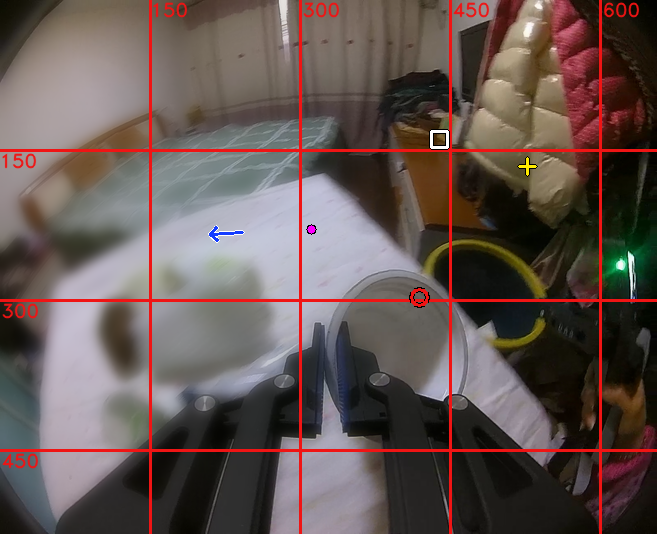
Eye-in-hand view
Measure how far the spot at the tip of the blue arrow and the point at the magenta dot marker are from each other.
0.170 metres
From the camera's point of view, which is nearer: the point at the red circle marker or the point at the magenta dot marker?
The point at the red circle marker
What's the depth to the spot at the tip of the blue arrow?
0.385 metres
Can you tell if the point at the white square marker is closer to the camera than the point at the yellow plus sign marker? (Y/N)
N
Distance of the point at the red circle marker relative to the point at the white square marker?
1.753 metres
